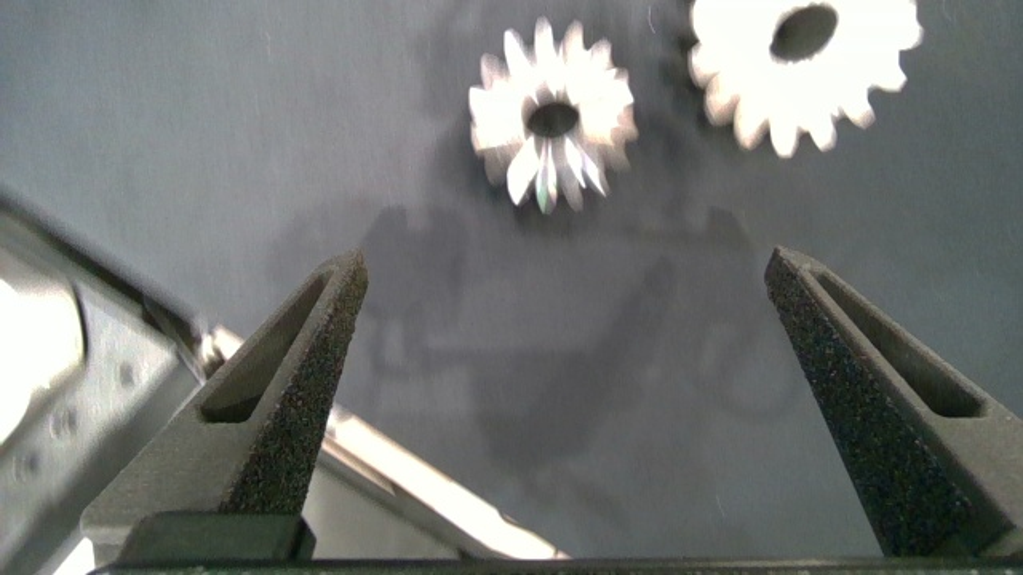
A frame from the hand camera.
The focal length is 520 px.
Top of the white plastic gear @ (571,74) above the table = 2.5 cm.
